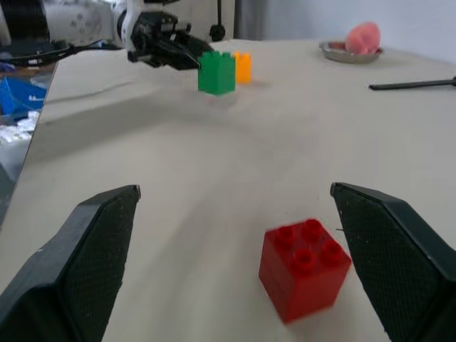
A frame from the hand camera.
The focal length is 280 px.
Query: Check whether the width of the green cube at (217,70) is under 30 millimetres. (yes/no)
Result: no
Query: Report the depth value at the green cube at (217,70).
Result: approx. 35.9 centimetres
